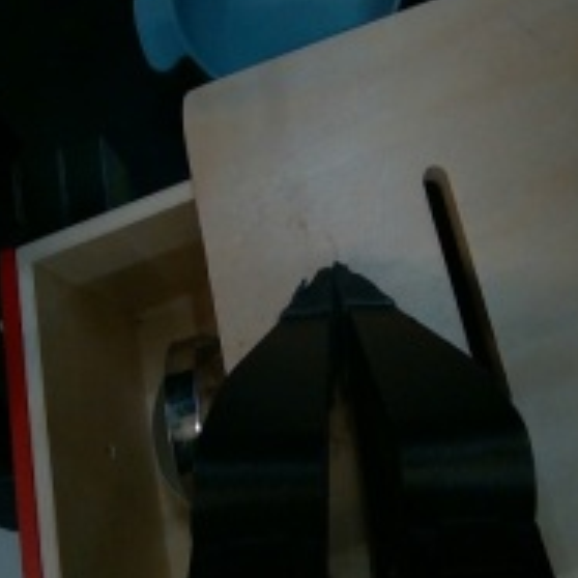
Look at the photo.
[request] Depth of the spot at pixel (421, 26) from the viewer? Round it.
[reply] 0.15 m
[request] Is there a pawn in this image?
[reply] No
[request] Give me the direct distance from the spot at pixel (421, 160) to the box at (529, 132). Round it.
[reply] 0.03 m
